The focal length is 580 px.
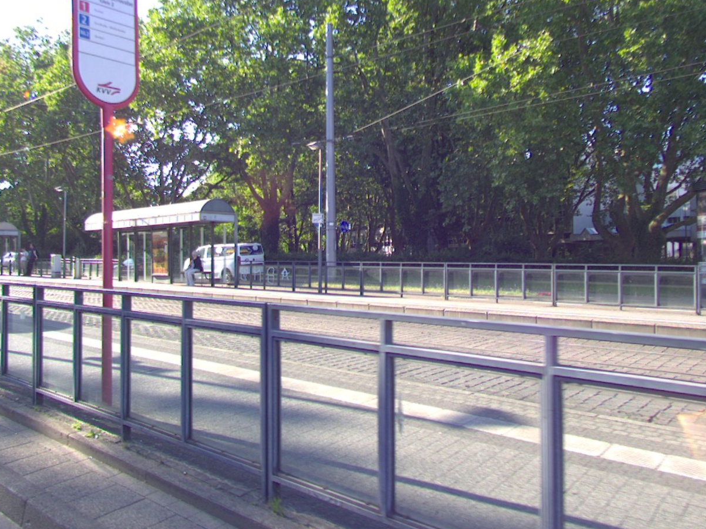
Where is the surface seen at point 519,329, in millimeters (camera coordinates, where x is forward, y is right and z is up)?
(11293, 3151, -1197)

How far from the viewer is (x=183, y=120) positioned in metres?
34.6

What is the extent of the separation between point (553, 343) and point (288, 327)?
5.21m

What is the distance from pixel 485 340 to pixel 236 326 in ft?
16.8

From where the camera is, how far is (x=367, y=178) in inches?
1954

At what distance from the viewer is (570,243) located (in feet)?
255

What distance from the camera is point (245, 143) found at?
28.8 metres

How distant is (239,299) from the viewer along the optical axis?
1655cm

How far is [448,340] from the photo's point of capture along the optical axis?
10.4m

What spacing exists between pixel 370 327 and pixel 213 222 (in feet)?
32.3

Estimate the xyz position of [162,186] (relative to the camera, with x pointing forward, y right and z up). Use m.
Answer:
(39.10, -12.99, 5.18)

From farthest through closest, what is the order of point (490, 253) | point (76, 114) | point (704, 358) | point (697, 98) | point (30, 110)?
point (30, 110)
point (76, 114)
point (490, 253)
point (697, 98)
point (704, 358)

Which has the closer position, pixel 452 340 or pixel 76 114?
pixel 452 340

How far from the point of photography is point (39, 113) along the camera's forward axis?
1708 inches

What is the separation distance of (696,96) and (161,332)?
21046mm

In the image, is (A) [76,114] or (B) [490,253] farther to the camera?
(A) [76,114]

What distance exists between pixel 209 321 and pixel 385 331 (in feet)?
13.9

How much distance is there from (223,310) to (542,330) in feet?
28.5

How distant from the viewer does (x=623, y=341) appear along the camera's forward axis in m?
9.99

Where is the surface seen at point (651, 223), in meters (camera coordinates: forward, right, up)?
(28.70, 14.39, 1.93)

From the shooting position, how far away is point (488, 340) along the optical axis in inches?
404

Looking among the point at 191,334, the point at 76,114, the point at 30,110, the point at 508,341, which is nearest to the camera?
the point at 508,341
